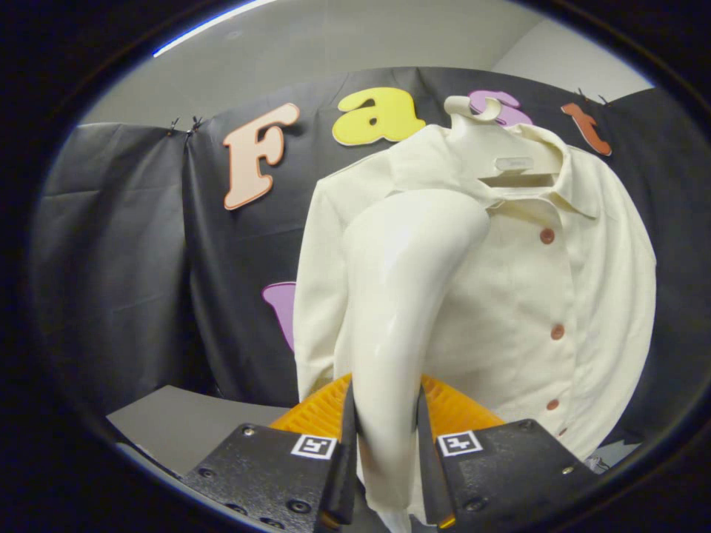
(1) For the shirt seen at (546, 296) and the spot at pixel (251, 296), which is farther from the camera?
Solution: My answer is the spot at pixel (251, 296).
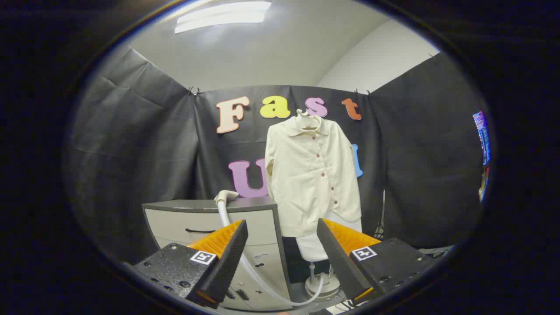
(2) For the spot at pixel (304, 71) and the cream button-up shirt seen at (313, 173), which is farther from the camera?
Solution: My answer is the spot at pixel (304, 71).
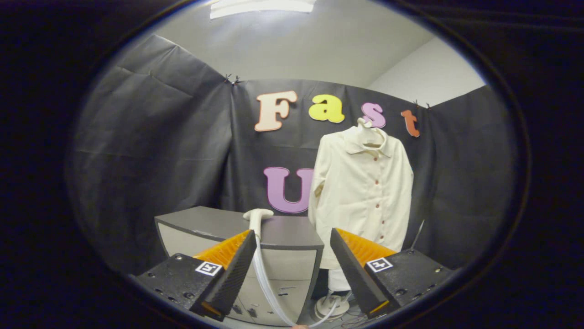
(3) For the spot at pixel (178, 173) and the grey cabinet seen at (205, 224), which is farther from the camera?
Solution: My answer is the spot at pixel (178, 173).
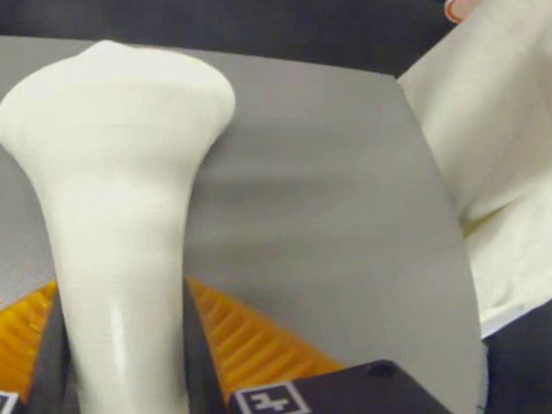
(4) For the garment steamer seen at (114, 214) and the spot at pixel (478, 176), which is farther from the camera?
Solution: My answer is the spot at pixel (478, 176).
